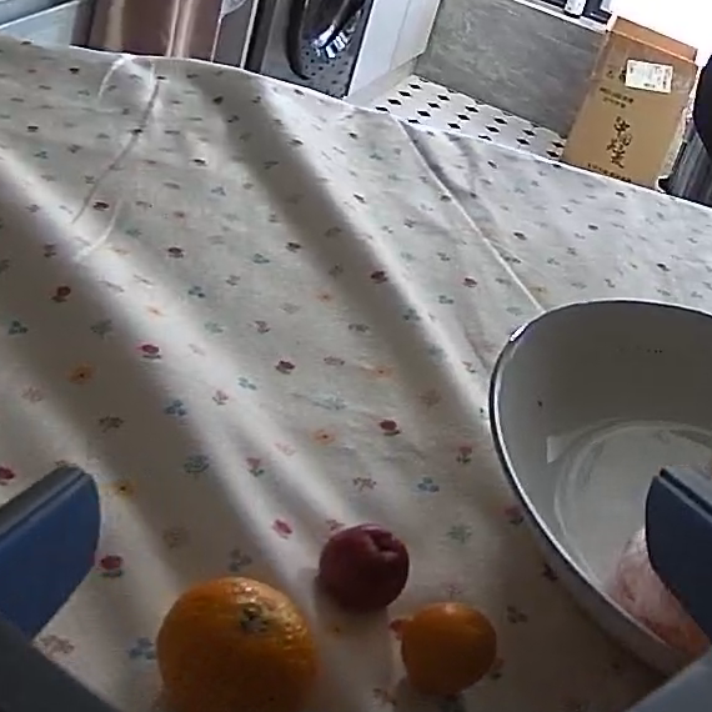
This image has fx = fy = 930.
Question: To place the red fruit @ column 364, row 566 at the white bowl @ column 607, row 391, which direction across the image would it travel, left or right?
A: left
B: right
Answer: B

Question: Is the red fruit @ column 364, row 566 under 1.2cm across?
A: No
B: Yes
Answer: A

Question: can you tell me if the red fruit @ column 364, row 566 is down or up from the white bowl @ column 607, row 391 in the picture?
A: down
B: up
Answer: A

